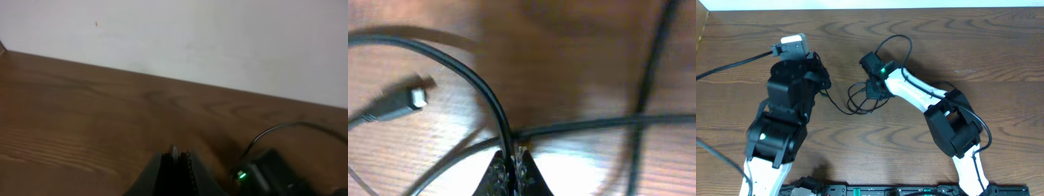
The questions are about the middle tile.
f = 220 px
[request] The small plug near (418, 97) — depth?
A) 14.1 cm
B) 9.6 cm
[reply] B
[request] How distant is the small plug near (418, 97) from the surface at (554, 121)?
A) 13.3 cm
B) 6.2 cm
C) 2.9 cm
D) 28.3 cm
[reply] B
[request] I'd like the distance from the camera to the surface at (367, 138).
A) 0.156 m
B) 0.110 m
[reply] B
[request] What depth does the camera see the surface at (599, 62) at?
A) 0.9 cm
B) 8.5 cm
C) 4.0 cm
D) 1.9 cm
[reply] B
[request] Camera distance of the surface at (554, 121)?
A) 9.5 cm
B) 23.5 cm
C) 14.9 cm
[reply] A
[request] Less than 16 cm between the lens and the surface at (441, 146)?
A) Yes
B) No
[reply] A
